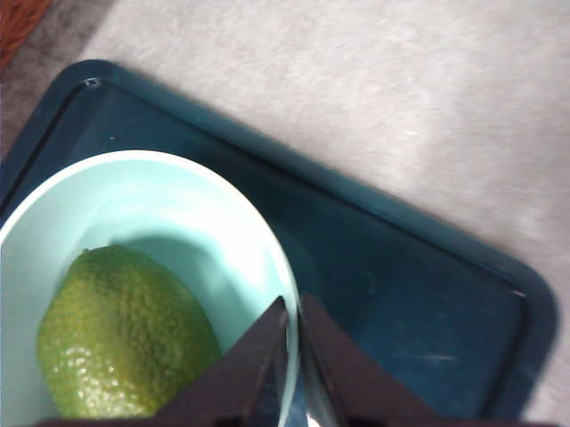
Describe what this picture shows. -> A bumpy dark green avocado sits inside a pale mint bowl on a dark blue-green tray, which rests on a light grey surface, with blurry dark gripper tips at the bottom edge.
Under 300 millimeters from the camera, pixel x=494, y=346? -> yes
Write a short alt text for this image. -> Avocado in a pale bowl on a dark tray
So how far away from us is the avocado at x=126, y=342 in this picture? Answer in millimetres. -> about 125 millimeters
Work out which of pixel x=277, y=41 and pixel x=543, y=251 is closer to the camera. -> pixel x=543, y=251
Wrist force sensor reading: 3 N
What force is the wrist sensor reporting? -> 3 N
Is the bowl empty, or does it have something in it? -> The bowl has something in it.
